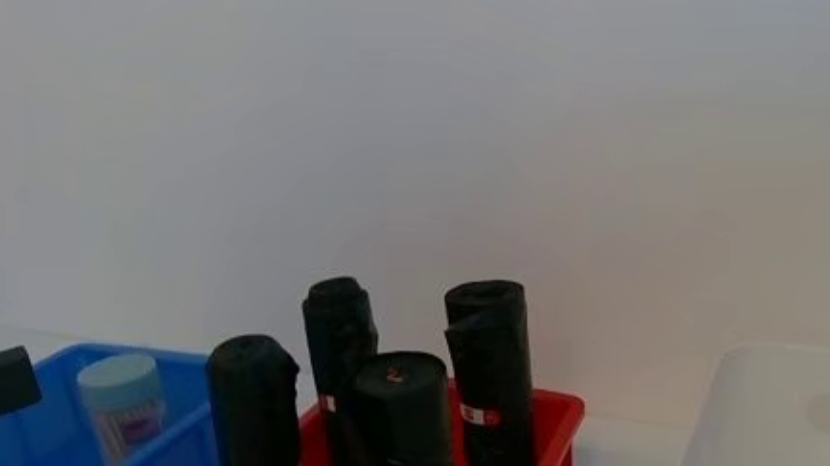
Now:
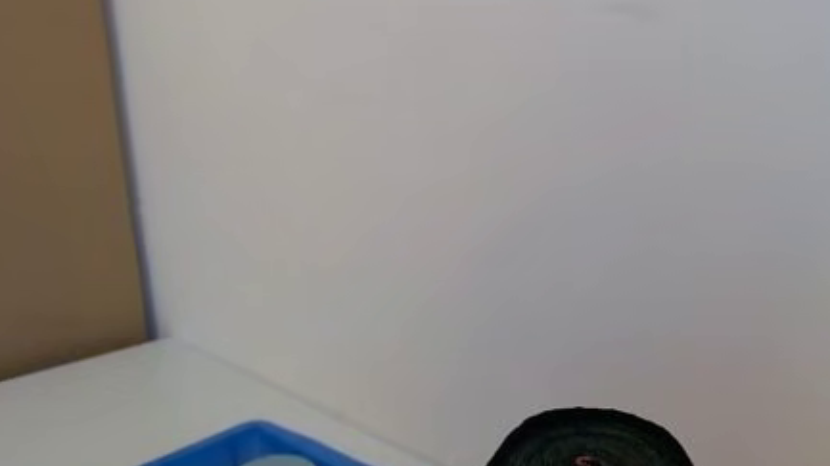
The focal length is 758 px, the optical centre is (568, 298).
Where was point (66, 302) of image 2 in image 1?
out of view
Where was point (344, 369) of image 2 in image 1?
[141, 302]
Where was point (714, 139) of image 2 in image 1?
[427, 54]
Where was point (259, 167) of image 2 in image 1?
[15, 128]
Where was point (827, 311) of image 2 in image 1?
[525, 168]
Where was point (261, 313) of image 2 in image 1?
[41, 270]
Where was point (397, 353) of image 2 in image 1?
[193, 275]
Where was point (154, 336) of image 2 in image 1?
out of view
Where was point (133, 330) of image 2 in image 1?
out of view
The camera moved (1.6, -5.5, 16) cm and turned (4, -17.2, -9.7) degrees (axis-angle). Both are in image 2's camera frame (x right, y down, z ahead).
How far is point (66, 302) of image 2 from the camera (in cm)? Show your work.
Match in image 1: out of view, so can't triangulate
Depth ≈ 75.9 cm
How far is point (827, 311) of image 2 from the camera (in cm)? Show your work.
Match in image 1: (525, 168)
Lens distortion: small
Corrected for the turn = (525, 168) rotated by (-4, 17.2, 9.7) degrees = (774, 233)
Parallax in y = 233 - 311 = -78 px
Pixels from centre = 233 - 298 = -65 px
Depth = (focal length * move down - pixels from centre * move ahead) / parallax = (758 * (-5.5) - (-65) * 16) / (-78) = (-4169 - (-1040)) / (-78) = -3129 / (-78) = 40.1 cm
